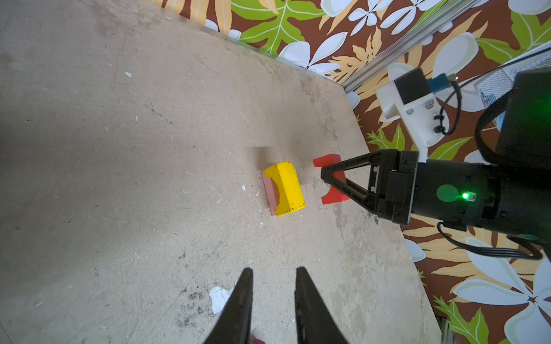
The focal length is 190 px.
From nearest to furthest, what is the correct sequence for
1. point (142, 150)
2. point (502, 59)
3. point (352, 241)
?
point (142, 150) → point (352, 241) → point (502, 59)

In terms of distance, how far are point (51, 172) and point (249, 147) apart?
0.19 m

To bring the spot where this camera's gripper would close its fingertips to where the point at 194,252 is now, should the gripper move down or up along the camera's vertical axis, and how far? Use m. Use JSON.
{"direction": "down", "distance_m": 0.023}

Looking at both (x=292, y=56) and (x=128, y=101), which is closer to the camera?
(x=128, y=101)

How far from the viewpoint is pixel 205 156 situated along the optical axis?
0.22 meters

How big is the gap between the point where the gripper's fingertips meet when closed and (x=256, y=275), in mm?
140

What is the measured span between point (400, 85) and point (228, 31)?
0.995 ft

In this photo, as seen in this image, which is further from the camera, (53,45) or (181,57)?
(181,57)

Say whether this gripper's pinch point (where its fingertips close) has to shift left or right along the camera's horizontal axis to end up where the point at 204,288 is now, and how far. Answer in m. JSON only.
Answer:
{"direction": "left", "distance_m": 0.065}

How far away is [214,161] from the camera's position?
23.0 cm

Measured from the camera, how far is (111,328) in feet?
0.44

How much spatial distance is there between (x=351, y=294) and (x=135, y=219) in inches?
12.87

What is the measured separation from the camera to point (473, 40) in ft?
1.55

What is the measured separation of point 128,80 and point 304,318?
244 millimetres

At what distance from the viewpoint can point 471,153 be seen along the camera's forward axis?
490 mm

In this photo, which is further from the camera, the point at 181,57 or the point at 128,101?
the point at 181,57

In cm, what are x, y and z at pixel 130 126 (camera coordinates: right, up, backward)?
(-13.7, 3.9, -18.3)

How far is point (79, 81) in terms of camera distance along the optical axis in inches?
6.64

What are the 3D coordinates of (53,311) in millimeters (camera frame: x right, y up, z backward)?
(-139, -84, -121)

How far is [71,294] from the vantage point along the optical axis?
0.13 meters

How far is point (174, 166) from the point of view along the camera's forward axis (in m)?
0.20

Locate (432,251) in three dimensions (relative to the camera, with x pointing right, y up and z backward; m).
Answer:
(0.466, -0.226, -0.568)

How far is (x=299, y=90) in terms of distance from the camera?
425 millimetres

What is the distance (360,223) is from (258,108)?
0.30 meters

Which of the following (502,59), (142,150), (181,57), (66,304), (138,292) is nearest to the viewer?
(66,304)

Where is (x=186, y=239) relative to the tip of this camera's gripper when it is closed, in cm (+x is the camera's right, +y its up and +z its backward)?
(-8.3, -1.1, -8.9)

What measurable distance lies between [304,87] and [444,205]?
1.156 ft
